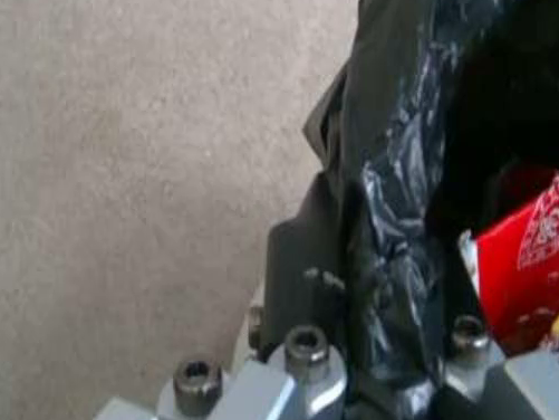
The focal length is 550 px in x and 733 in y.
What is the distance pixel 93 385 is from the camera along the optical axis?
0.33 m

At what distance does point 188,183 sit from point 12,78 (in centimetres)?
13.8

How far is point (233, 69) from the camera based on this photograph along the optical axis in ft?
1.41

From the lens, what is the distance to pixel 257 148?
0.41 m

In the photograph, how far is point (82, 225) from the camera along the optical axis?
0.36 m

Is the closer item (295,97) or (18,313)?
(18,313)

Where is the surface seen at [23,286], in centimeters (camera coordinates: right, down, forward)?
(-16.2, 3.6, 34.3)

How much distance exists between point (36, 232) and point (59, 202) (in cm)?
2.1

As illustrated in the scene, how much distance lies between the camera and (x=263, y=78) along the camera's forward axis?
43.3cm

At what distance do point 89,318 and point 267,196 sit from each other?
137mm

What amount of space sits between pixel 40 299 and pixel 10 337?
2.4 cm

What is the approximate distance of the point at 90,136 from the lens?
385 millimetres

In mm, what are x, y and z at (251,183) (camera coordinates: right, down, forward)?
(-21, -15, 400)

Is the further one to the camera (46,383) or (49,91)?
(49,91)

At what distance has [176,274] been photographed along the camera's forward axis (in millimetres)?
367

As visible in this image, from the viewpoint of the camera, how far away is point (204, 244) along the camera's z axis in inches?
14.88

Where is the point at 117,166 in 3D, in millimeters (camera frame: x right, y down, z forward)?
(-114, -23, 382)

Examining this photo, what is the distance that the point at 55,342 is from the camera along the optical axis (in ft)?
1.10

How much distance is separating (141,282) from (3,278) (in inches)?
3.34

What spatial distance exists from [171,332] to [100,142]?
0.12 meters
